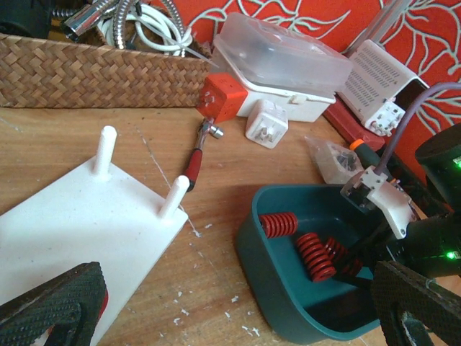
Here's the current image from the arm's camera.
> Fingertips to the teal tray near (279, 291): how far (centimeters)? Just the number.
16.6
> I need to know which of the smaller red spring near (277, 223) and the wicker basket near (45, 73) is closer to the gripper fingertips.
smaller red spring
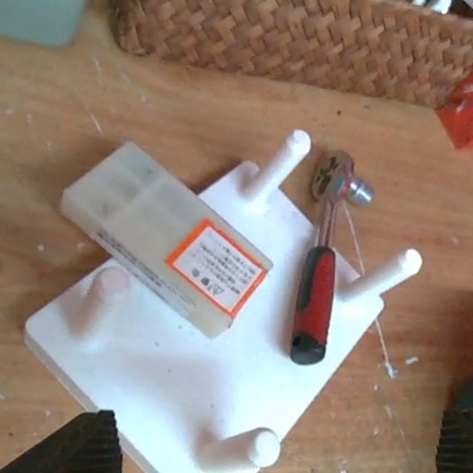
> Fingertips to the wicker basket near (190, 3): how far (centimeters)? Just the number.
27.0
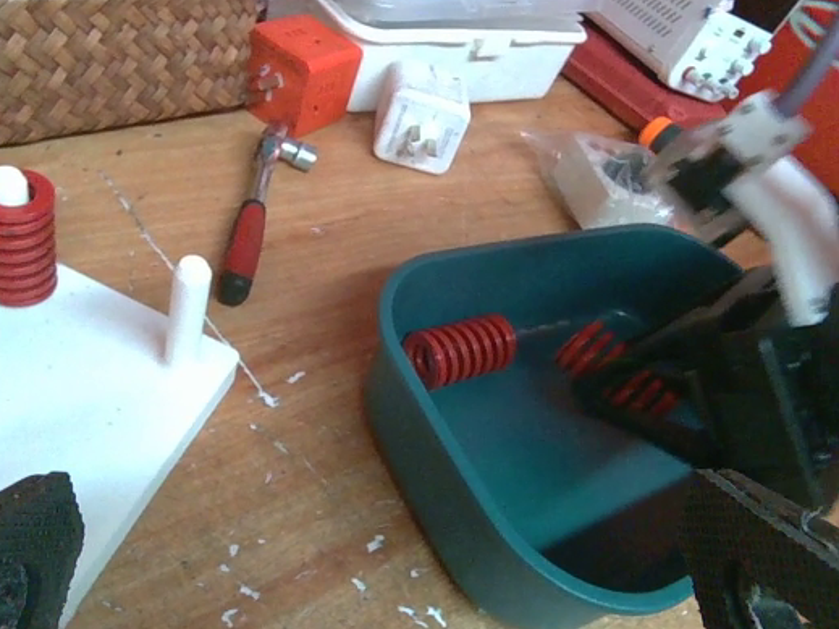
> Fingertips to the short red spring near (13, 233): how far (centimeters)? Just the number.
20.5
